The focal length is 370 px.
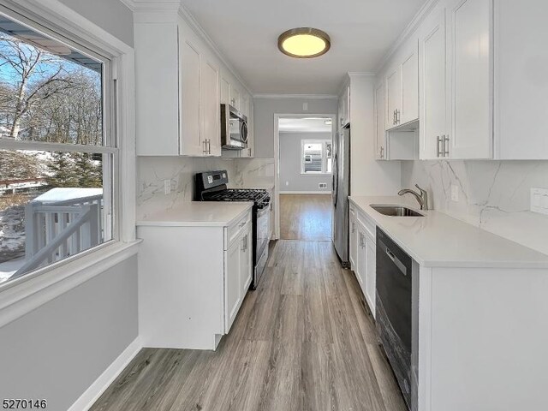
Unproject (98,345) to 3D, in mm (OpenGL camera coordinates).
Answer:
(-948, -758, -2025)

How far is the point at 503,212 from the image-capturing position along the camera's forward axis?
2.04 m

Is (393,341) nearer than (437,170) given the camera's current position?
Yes

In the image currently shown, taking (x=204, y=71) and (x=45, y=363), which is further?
(x=204, y=71)

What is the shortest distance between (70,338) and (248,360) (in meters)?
1.06

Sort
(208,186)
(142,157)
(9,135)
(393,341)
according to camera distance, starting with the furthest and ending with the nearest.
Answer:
(208,186)
(142,157)
(393,341)
(9,135)

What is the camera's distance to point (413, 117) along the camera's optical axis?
2.81 metres

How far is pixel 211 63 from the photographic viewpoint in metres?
3.30

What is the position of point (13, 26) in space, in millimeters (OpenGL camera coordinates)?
(-1041, 716, -1493)

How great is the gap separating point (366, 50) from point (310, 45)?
2.04ft

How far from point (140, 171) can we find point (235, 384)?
4.95 feet

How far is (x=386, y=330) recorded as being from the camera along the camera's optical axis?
2.21 metres

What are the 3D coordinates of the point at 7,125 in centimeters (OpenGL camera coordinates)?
(-103, 31, -144)

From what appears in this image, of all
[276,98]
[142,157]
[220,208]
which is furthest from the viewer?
[276,98]

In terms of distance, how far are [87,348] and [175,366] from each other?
570 millimetres

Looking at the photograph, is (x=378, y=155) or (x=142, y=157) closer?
(x=142, y=157)

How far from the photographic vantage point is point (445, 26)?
85.3 inches

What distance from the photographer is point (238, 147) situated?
4.09 meters

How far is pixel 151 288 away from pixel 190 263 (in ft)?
1.04

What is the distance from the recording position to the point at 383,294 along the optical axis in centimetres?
230

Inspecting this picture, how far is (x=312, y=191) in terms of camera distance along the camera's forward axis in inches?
543

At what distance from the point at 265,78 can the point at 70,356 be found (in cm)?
374

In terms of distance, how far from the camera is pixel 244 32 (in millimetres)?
2977
